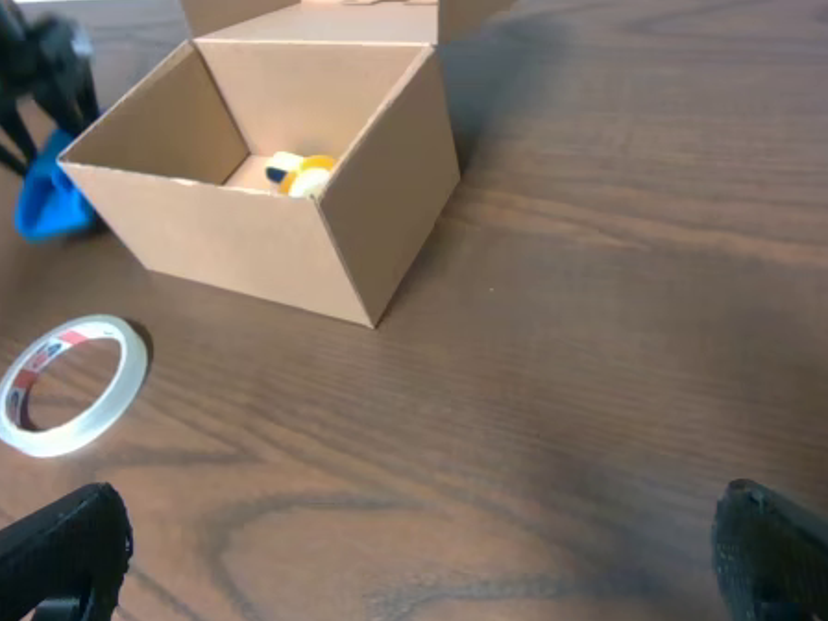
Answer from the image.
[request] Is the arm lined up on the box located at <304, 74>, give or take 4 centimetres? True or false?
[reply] False
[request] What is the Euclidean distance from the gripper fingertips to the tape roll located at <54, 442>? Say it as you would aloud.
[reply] Thirty-three centimetres
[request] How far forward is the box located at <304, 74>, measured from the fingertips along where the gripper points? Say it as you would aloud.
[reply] Thirty-six centimetres
